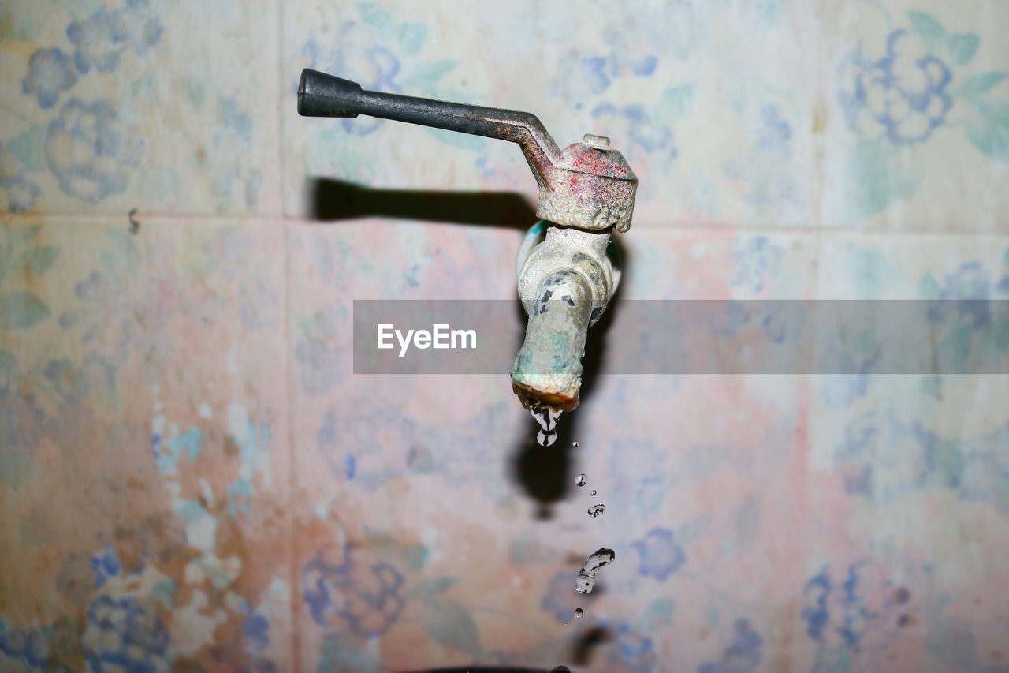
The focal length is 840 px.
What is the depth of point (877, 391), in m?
0.343
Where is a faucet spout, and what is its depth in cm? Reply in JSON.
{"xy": [560, 313], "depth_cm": 21.6}
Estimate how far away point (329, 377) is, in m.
0.347
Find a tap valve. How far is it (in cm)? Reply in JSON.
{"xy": [567, 227], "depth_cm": 25.5}
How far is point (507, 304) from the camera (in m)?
0.338
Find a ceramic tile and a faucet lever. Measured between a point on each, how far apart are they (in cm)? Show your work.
Ceramic tile: pixel (526, 487), depth ~ 35.1 cm
Faucet lever: pixel (555, 171), depth ~ 24.6 cm
Difference across the image ~ 11.2 cm
Depth difference = 35.1 - 24.6 = 10.5 cm
Distance = sqrt(difference across the image**2 + depth difference**2) = sqrt(11.2**2 + 10.5**2) = 15.4 cm
